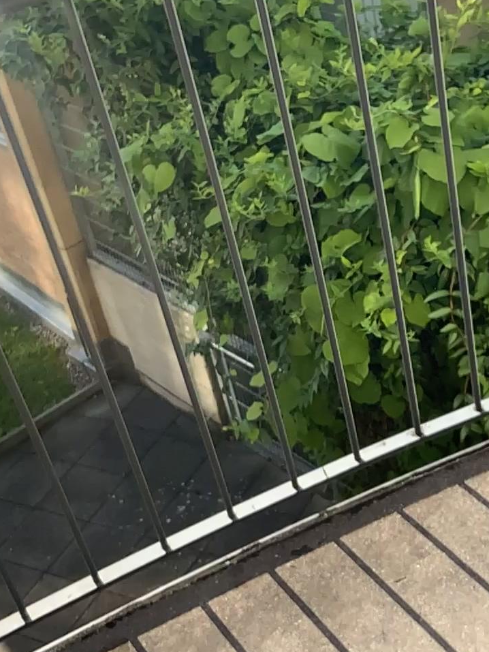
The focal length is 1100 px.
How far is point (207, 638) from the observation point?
5.90ft

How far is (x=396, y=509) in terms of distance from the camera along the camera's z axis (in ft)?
6.36

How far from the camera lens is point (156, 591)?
1.91 meters

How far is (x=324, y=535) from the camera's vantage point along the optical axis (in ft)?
6.35
